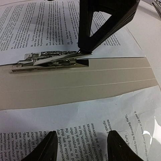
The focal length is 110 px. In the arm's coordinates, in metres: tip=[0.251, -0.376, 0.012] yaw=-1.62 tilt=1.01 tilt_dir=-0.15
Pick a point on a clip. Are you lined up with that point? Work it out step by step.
Clip: pixel (50, 60)
Going straight down, the gripper lands at: (80, 138)
Error right in the image ≈ -0.041 m
Error up in the image ≈ 0.090 m
Image right, in the arm's axes = (cos(yaw), sin(yaw)) = (cos(-1.62), sin(-1.62)) = (-0.049, -0.999)
Image up, in the arm's axes = (-sin(yaw), cos(yaw)) = (0.999, -0.049)
Move = error right · image right + error up · image up = -0.041 · (-0.049, -0.999) + 0.090 · (0.999, -0.049) = (0.092, 0.037) m
Target = tip + move = (0.251, -0.376) + (0.092, 0.037) = (0.343, -0.339) m
Length of the move = √(0.092² + 0.037²) = 0.099 m
Lined up (within 0.02 m)? 0.099 ≥ 0.02, so no
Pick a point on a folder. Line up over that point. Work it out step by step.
Folder: pixel (79, 84)
Going straight down, the gripper lands at: (80, 138)
Error right in the image ≈ -0.003 m
Error up in the image ≈ 0.062 m
Image right, in the arm's axes = (cos(yaw), sin(yaw)) = (cos(-1.62), sin(-1.62)) = (-0.049, -0.999)
Image up, in the arm's axes = (-sin(yaw), cos(yaw)) = (0.999, -0.049)
Move = error right · image right + error up · image up = -0.003 · (-0.049, -0.999) + 0.062 · (0.999, -0.049) = (0.062, 0.000) m
Target = tip + move = (0.251, -0.376) + (0.062, 0.000) = (0.313, -0.376) m
Length of the move = √(0.062² + 0.000²) = 0.062 m
Already lined up (within 0.02 m)? 0.062 ≥ 0.02, so no
